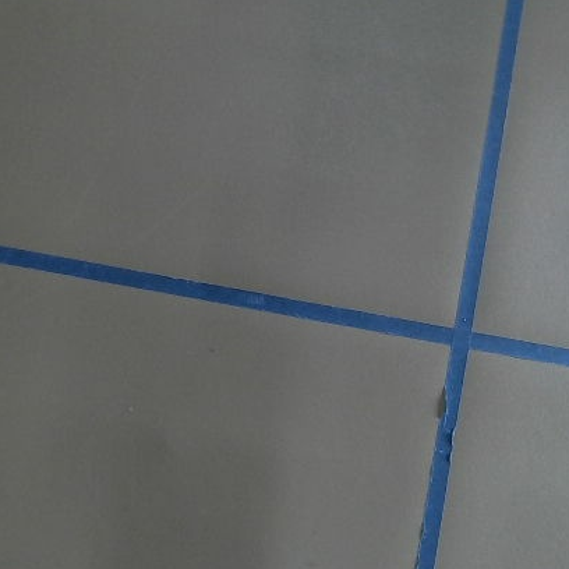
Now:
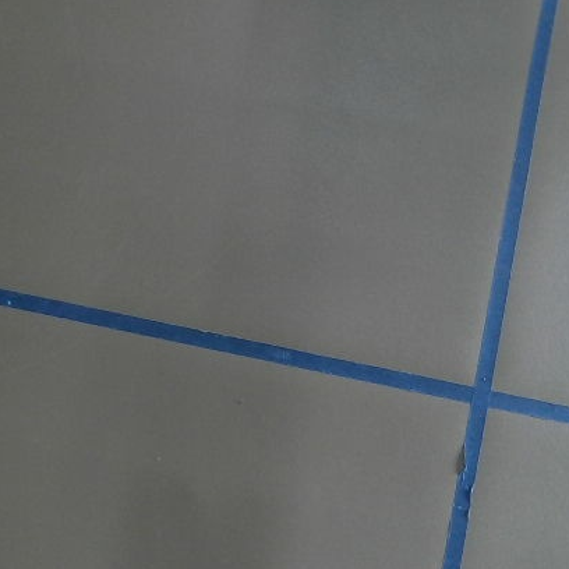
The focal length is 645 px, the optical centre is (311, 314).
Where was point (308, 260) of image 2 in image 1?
[281, 201]
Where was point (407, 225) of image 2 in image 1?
[383, 163]
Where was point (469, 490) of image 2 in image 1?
[450, 433]
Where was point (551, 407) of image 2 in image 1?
[534, 347]
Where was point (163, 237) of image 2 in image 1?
[129, 181]
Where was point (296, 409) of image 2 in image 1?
[271, 355]
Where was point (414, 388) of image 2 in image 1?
[393, 331]
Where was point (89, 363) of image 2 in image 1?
[56, 313]
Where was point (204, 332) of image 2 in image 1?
[174, 279]
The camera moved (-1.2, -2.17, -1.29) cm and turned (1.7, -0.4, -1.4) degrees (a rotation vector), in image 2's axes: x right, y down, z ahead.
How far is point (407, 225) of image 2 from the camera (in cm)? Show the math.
In image 1: (383, 163)
Lens distortion: small
Corrected for the turn = (383, 163) rotated by (-1.7, 0.4, 1.4) degrees = (391, 185)
Disparity in y = 185 − 225 = -40 px
Pixels from centre = 185 − 314 = -129 px
Depth = (focal length × move down − pixels from centre × move ahead) ÷ disparity = (645 × (-2.17) − (-129) × (-1.29)) ÷ (-40) = (-1399.65 − 166.41) ÷ (-40) = -1566.06 ÷ (-40) = 39.2 cm
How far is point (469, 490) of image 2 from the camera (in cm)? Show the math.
In image 1: (450, 433)
Lens distortion: small
Corrected for the turn = (450, 433) rotated by (-1.7, 0.4, 1.4) degrees = (452, 457)
Disparity in y = 457 − 490 = -33 px
Pixels from centre = 457 − 314 = 143 px
Depth = (focal length × move down − pixels from centre × move ahead) ÷ disparity = (645 × (-2.17) − 143 × (-1.29)) ÷ (-33) = (-1399.65 − (-184.47)) ÷ (-33) = -1215.18 ÷ (-33) = 36.8 cm
